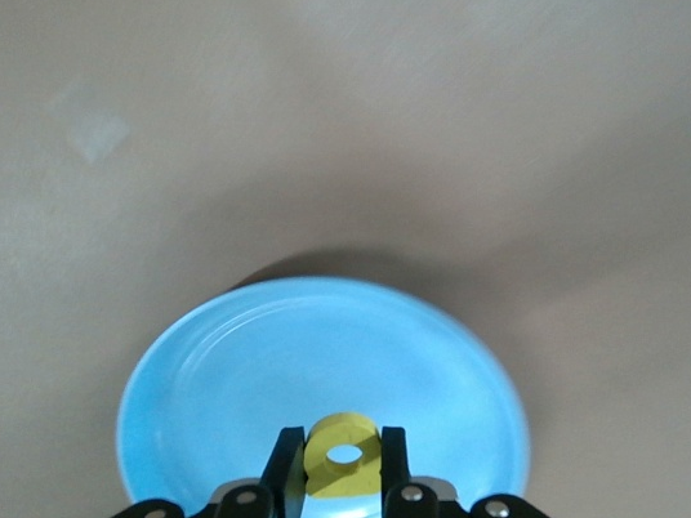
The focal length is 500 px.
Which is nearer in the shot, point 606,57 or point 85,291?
point 606,57

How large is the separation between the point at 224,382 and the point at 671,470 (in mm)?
242

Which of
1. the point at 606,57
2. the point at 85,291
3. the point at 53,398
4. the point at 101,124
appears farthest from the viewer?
the point at 53,398

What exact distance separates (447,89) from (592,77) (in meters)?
0.06

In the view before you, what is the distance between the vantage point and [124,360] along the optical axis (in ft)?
0.85

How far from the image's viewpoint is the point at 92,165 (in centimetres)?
22.9

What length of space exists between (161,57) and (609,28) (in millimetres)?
184

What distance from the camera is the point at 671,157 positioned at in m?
0.21

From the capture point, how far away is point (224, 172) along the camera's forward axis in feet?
0.74

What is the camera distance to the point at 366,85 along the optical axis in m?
0.21

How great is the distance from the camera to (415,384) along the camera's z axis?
0.24m

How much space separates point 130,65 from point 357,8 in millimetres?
98

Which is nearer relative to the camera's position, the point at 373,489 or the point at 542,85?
the point at 373,489

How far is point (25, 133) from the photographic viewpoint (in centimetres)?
22.6

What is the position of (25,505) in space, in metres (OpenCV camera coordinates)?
(-0.183, 0.141, 0.292)

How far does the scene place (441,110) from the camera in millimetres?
211

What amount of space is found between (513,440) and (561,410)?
37 millimetres

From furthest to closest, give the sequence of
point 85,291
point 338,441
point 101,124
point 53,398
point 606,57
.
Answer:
point 53,398 > point 85,291 > point 101,124 > point 606,57 > point 338,441

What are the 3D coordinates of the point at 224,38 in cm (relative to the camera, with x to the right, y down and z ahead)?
(-4.9, -9.1, 20.8)

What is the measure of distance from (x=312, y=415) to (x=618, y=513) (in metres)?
0.18

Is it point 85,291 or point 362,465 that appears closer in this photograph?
point 362,465

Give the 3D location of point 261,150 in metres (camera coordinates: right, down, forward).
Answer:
(-0.037, -0.047, 0.221)

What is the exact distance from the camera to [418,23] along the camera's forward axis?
20.1cm
